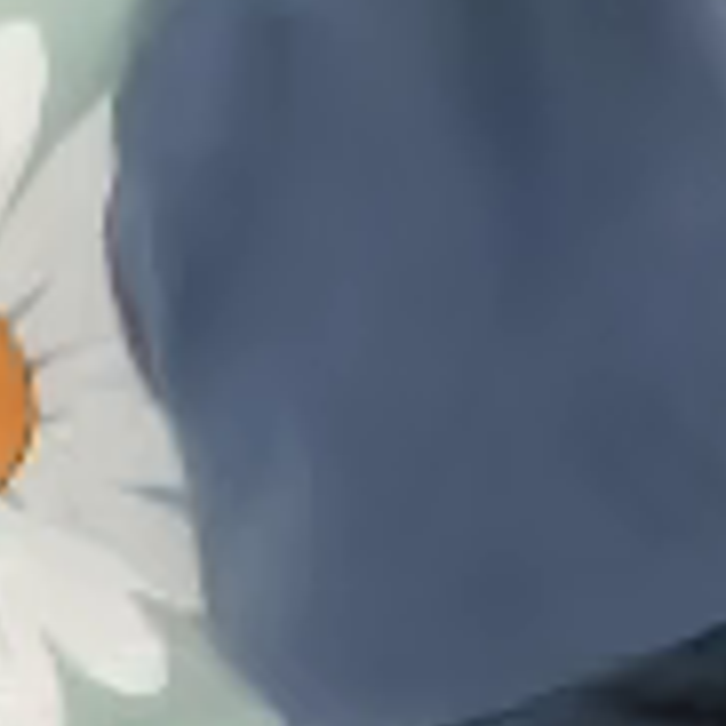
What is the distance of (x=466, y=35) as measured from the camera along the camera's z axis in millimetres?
301

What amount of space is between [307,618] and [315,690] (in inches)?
0.48

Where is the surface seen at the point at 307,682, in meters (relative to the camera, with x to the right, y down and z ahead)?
(-0.009, 0.051, 0.304)

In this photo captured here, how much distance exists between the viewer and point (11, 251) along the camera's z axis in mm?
281

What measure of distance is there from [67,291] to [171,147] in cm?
2.6

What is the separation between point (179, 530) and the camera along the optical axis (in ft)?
0.979

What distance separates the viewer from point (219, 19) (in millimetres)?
289

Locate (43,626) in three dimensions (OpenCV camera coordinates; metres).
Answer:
(-0.049, 0.040, 0.292)

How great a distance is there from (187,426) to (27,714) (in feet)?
0.166

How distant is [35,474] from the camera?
288 mm

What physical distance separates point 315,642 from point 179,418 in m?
0.042

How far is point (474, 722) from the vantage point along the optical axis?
319 millimetres

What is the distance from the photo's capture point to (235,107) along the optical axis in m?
0.291

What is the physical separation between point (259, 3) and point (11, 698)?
0.368 ft

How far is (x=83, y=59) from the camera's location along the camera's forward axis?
282 mm

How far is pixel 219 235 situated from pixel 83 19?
0.123ft

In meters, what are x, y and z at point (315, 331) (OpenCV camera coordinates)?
(-0.007, -0.005, 0.298)

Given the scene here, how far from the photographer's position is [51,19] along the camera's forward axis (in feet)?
0.916
